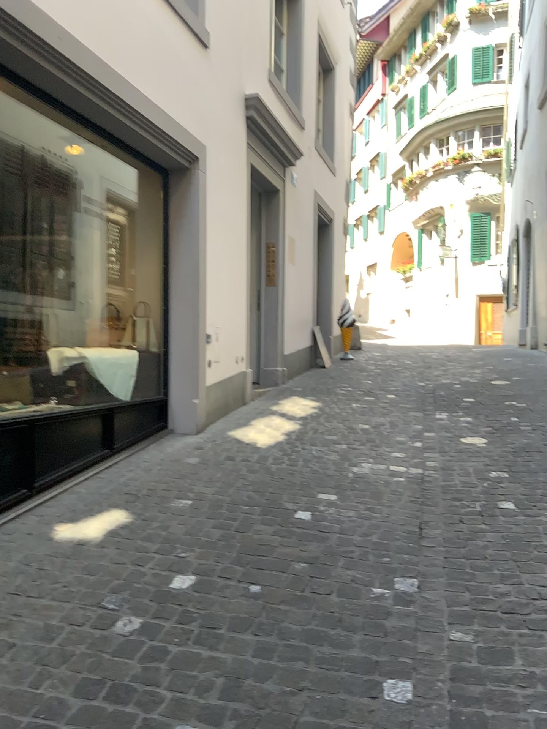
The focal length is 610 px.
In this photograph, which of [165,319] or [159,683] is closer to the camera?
[159,683]

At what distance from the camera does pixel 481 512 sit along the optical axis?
3.10 metres

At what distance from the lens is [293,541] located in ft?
9.25

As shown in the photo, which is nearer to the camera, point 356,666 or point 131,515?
point 356,666

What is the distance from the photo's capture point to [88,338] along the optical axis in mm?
4652

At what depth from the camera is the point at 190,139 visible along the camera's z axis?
15.0 feet

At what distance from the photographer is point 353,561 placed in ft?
8.63

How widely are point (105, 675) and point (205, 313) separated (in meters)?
3.26

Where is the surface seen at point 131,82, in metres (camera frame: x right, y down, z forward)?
(-0.86, -1.68, 3.65)

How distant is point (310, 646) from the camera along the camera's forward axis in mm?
2033

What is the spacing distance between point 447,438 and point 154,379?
2326 millimetres

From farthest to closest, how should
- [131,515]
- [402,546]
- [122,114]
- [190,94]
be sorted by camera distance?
[190,94]
[122,114]
[131,515]
[402,546]

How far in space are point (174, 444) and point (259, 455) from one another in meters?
0.66

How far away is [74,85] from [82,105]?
0.28 m

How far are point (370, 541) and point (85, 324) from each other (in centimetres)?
287

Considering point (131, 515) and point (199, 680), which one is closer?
point (199, 680)

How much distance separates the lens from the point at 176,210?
4.85 metres

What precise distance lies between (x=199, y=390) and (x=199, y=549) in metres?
2.20

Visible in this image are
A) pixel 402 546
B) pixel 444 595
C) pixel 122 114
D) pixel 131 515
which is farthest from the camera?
pixel 122 114

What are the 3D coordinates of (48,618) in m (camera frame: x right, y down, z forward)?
(-0.81, 0.92, 2.18)

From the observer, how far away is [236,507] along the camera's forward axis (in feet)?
10.6

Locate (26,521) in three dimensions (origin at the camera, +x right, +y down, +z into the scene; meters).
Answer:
(-1.24, 0.79, 3.02)

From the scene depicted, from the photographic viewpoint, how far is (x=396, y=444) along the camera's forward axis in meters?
4.39
